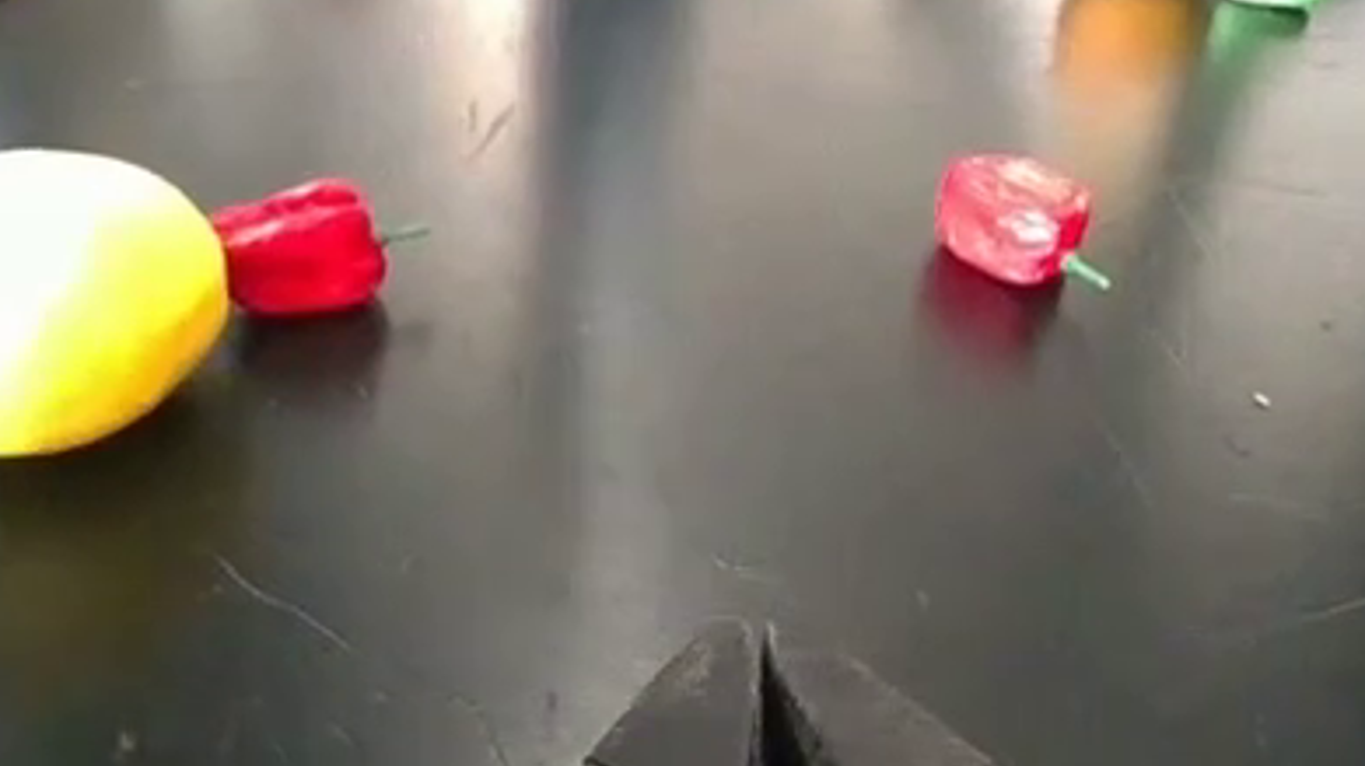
How much jaw opening does the small red pepper at x=1009, y=208 require?
about 3.4 centimetres
For this photo, is the small red pepper at x=1009, y=208 or the yellow lemon at x=29, y=274 closer to the camera?
the yellow lemon
